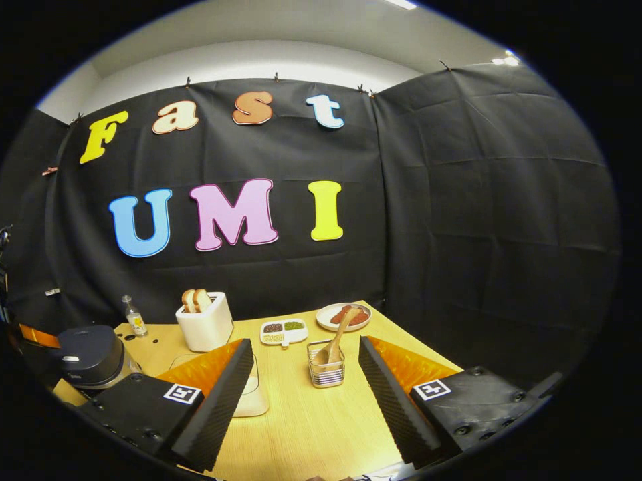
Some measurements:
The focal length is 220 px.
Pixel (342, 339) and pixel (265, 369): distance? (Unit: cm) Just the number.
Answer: 26.9
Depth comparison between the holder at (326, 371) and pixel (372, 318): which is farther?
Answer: pixel (372, 318)
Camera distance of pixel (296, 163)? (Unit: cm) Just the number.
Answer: 97.0
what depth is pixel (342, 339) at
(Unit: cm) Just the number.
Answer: 61.8
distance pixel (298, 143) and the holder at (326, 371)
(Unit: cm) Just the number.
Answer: 106.4
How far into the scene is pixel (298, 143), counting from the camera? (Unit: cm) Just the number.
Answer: 97.6
